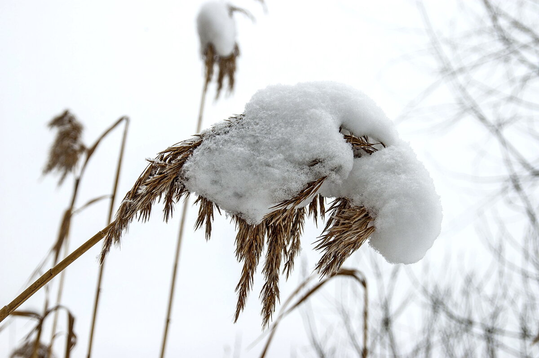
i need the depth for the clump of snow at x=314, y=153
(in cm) 32 cm
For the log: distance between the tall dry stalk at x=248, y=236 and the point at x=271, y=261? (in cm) 3 cm
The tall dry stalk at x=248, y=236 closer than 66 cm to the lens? yes
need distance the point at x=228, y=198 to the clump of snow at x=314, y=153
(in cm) 6 cm
